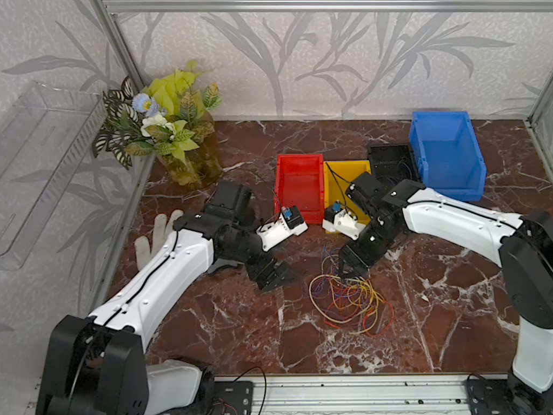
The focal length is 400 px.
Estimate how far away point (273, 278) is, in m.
0.727
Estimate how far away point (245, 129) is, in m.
1.215
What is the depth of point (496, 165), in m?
1.123
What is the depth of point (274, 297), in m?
0.885
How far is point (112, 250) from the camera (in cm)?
100.8
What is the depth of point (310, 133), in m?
1.205
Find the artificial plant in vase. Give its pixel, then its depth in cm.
(167, 118), 91.4 cm
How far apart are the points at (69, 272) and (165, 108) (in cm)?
41.6
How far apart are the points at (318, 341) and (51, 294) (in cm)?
55.8
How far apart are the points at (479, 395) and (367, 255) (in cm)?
33.2
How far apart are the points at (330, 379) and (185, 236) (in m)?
0.435
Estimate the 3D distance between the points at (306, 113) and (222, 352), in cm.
71.4
